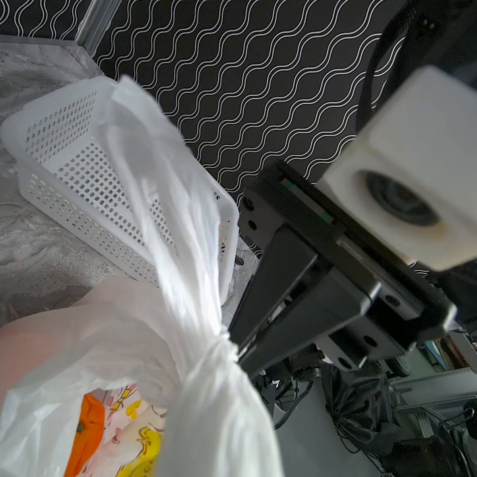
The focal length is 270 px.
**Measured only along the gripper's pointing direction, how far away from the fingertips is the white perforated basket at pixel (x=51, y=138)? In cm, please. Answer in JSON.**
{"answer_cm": 32.3}

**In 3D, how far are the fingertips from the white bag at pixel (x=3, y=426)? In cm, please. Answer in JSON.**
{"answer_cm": 10.6}

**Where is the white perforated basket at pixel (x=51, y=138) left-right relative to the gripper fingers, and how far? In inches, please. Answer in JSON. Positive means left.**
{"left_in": 9.4}

